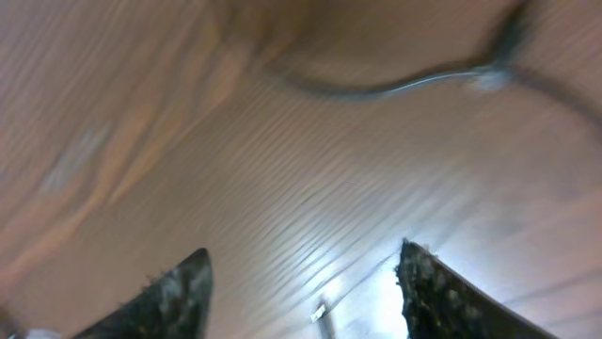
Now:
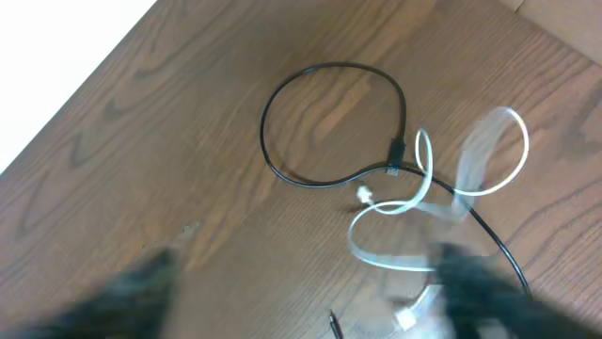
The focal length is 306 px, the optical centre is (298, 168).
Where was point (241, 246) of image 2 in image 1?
[171, 182]
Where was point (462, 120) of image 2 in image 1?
out of view
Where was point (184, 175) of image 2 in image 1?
[63, 38]
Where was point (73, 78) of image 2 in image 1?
out of view
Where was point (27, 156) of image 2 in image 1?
out of view
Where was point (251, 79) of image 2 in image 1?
out of view
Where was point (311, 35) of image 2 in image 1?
out of view
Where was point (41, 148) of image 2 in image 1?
out of view
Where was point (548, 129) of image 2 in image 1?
out of view
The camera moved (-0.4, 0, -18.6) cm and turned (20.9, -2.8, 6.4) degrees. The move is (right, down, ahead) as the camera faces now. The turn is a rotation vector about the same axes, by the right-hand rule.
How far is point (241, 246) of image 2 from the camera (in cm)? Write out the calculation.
Match in image 1: (171, 182)
Lens distortion: small
With the camera's turn undone = (171, 182) rotated by (-20.9, 2.8, -6.4) degrees = (186, 315)
Shift in y = 315 − 246 = 69 px
Pixels from centre = 315 − 168 = 147 px
Depth = (focal length × move down − pixels from centre × move ahead) / shift = (306 × 0 − 147 × (-18.6)) / 69 = (0 − (-2734.2)) / 69 = 2734.2 / 69 = 39.6 cm
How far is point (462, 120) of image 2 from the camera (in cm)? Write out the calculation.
Match in image 1: out of view, so can't triangulate
Depth by eye ≈ 35.7 cm
